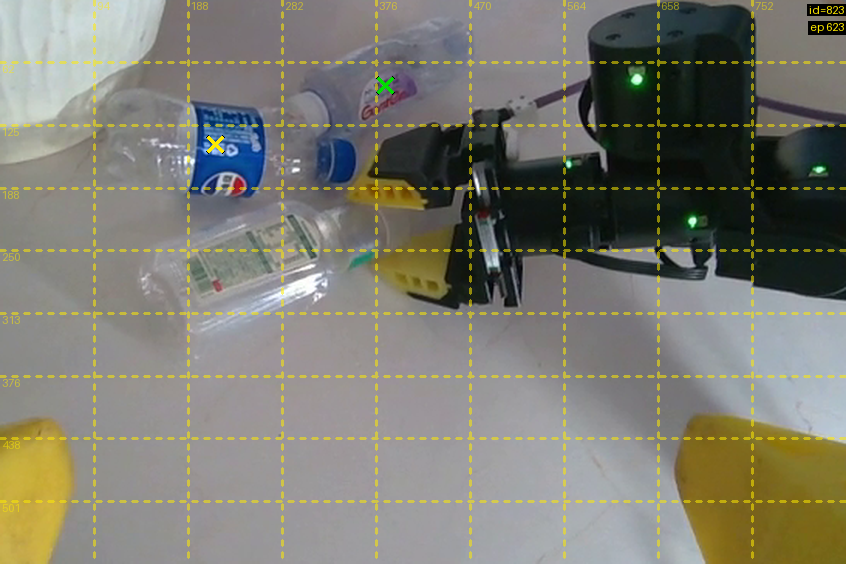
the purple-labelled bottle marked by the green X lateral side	Right.
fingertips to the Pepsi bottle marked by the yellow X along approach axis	26.5 cm.
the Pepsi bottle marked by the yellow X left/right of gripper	Left.
